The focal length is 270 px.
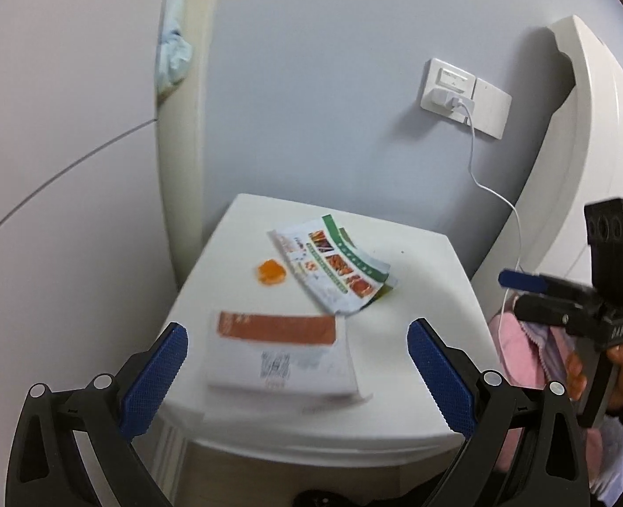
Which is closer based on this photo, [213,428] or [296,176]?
[213,428]

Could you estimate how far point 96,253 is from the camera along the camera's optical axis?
0.238 m

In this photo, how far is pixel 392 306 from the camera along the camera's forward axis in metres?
0.305

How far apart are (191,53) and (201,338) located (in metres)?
0.374

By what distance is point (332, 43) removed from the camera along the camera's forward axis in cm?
30.4

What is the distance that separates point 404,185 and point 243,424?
0.429 meters

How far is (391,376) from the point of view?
0.233 meters

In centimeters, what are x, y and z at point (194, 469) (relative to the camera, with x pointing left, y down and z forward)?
(28.1, 54.5, 47.0)

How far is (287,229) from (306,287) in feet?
0.311

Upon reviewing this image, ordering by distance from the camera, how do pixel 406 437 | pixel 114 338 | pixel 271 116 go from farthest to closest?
pixel 271 116
pixel 114 338
pixel 406 437

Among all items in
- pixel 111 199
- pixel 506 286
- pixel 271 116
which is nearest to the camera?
pixel 506 286

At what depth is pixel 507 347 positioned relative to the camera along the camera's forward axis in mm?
326

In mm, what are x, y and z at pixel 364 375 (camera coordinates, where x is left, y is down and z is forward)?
(-51, 113, 231)

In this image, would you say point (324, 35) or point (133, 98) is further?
point (324, 35)

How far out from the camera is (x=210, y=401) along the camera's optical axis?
0.600 ft

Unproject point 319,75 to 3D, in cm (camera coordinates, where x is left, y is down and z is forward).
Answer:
(-1.5, -26.1, 33.7)

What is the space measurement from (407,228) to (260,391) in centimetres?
36.0

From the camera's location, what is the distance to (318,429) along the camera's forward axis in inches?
7.28

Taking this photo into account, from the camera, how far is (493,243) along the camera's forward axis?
514 mm

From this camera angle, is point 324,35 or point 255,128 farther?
point 255,128

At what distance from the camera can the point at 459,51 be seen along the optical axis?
286 millimetres

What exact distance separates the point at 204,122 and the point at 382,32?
1.033 ft

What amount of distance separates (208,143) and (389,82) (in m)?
0.309
